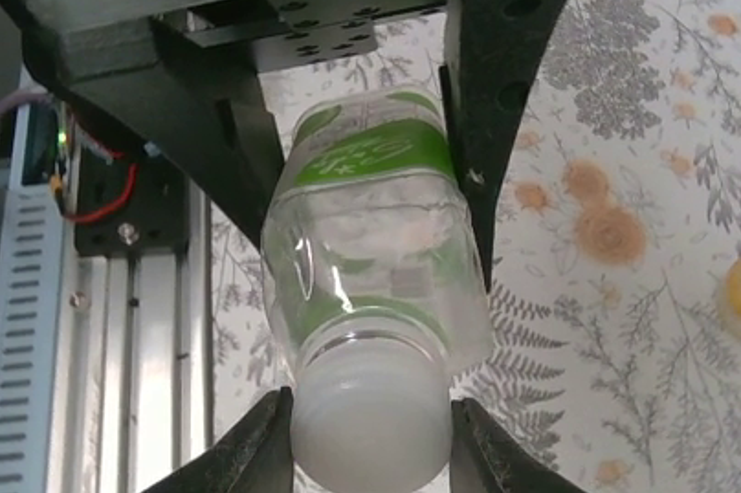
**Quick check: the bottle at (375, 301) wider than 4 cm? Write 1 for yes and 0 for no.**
1

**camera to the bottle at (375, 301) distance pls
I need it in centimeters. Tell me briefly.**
Looks like 16.0 cm.

